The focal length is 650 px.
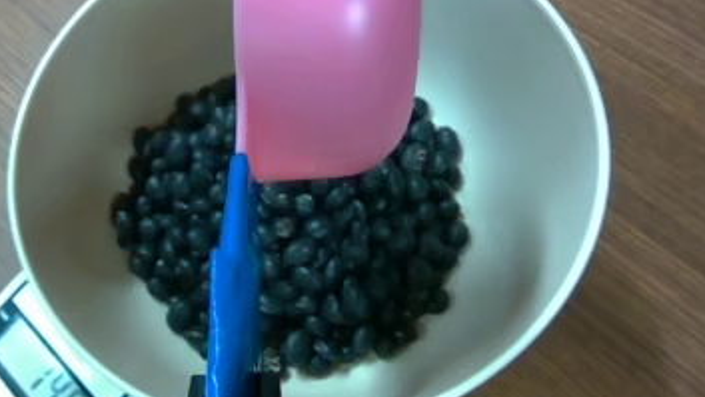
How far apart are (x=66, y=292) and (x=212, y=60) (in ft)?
0.361

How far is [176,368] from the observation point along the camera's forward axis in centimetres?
19.3

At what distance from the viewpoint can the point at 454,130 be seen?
0.248 metres

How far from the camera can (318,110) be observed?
0.411ft

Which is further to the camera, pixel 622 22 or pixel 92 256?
pixel 622 22

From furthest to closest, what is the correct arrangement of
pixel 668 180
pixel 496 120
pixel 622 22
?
pixel 622 22 > pixel 668 180 > pixel 496 120

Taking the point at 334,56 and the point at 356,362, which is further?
the point at 356,362

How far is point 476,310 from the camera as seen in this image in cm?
21.0

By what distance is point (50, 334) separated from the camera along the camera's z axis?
242mm

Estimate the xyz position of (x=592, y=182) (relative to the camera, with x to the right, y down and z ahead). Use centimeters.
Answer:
(6.0, -0.4, 17.8)

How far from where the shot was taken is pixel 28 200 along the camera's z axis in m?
0.181

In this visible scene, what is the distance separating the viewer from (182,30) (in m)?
0.232

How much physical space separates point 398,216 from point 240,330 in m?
0.143

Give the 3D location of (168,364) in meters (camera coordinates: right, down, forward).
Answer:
(-0.057, 0.051, 0.192)

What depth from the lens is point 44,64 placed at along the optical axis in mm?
194

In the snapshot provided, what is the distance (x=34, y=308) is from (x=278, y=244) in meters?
0.112

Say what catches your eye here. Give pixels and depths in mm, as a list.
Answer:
- round white bowl [58,130]: 201 mm
- blue-handled pink scoop [328,16]: 118 mm

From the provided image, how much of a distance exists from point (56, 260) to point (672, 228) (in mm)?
235
